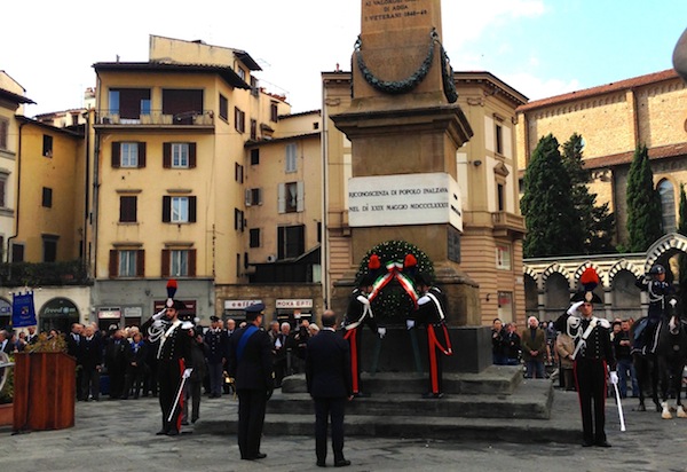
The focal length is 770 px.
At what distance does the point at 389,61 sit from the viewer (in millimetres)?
11977

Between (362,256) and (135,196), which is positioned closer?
(362,256)

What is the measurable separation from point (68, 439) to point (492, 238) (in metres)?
32.4

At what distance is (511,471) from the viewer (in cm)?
718

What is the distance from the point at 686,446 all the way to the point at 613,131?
193 feet

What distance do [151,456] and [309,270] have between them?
109 ft

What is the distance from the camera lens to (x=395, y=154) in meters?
11.6

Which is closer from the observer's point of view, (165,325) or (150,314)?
(165,325)

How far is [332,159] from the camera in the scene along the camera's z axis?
39.3 metres

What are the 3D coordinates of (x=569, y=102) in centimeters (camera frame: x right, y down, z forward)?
(1945, -1147, 6619)

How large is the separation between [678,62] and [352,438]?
7441 millimetres

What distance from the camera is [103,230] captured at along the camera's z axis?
40281 millimetres

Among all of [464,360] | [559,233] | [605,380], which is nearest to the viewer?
[605,380]

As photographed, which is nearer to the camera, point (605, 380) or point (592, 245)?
point (605, 380)

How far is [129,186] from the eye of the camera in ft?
134

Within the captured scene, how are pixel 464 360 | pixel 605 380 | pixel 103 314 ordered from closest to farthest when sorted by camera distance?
pixel 605 380
pixel 464 360
pixel 103 314

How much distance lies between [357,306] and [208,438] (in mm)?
2573

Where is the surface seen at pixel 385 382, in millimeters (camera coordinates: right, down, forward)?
(560, 1956, 10312)

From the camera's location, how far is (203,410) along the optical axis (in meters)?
13.6

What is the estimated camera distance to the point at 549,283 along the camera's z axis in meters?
44.7

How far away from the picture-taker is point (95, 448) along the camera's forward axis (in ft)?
30.7

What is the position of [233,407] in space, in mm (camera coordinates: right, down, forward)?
(-1982, 3071, 13805)

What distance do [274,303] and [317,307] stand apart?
2.27 m
